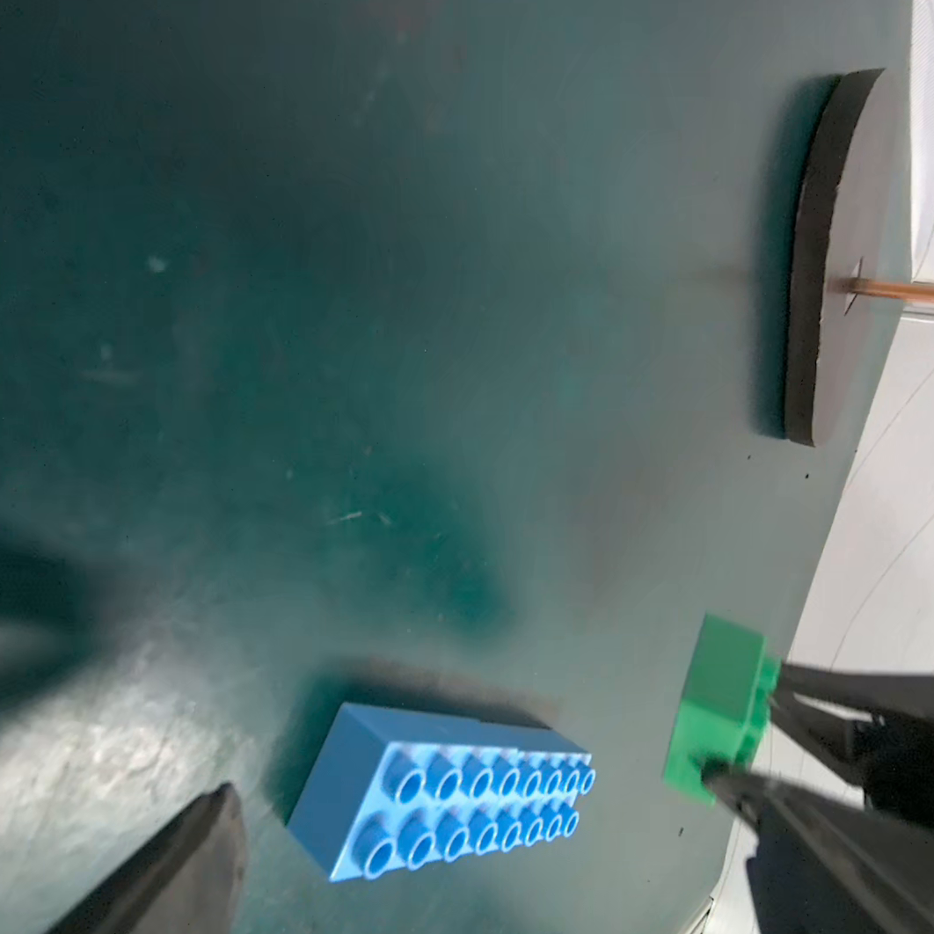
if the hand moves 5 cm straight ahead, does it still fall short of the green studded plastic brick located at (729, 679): yes
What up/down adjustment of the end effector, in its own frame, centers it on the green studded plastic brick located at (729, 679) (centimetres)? 3.3 cm down
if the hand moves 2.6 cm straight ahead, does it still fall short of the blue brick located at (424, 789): yes
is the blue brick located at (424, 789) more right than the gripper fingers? no
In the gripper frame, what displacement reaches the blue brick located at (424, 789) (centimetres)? 1.9 cm left; 3.7 cm down; 3.8 cm forward
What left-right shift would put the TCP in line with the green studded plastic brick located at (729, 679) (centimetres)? 6.6 cm right
